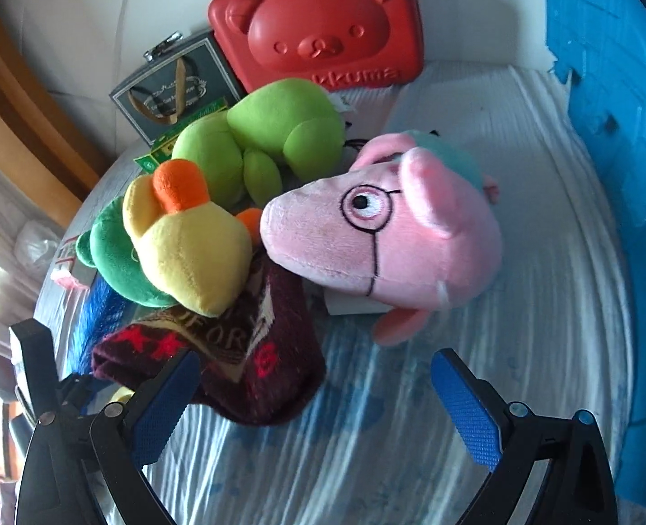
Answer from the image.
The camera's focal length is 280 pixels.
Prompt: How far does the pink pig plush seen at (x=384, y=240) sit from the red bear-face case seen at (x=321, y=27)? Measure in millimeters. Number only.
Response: 329

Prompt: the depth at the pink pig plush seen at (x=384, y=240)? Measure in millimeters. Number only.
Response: 112

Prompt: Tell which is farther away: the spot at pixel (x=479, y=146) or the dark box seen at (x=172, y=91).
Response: dark box seen at (x=172, y=91)

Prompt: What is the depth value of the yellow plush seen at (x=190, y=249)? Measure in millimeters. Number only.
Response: 148

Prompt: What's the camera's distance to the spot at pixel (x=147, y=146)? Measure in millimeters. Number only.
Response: 538

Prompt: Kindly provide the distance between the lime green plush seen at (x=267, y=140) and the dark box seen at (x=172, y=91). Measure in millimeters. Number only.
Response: 334

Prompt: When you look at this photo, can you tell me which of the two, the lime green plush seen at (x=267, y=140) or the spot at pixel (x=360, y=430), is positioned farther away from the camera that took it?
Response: lime green plush seen at (x=267, y=140)

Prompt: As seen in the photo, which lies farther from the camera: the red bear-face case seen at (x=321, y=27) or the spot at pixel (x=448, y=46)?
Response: spot at pixel (x=448, y=46)

